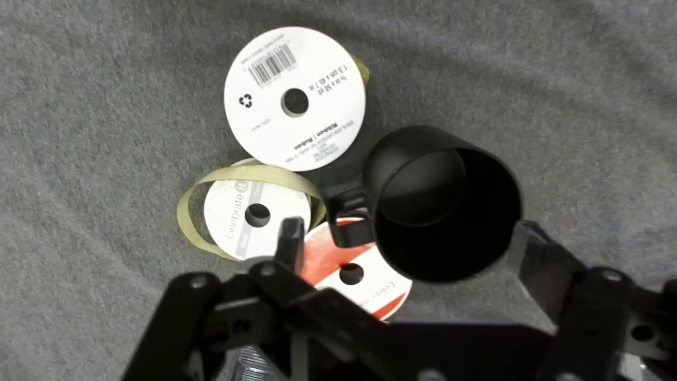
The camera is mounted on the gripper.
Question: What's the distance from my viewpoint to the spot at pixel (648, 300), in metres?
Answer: 0.112 m

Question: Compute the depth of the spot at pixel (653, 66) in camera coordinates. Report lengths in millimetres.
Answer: 289 mm

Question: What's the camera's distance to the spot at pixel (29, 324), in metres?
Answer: 0.358 m

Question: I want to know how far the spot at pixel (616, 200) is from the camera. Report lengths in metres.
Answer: 0.323 m

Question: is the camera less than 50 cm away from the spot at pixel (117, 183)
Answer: Yes

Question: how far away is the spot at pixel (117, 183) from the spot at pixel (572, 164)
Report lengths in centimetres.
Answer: 37.0 cm

